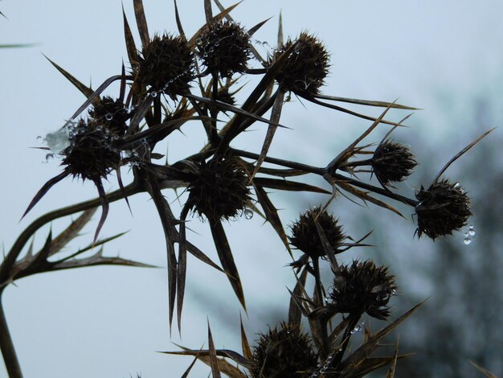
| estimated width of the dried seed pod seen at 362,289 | 0.5 in |
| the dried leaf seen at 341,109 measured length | 0.9 in |
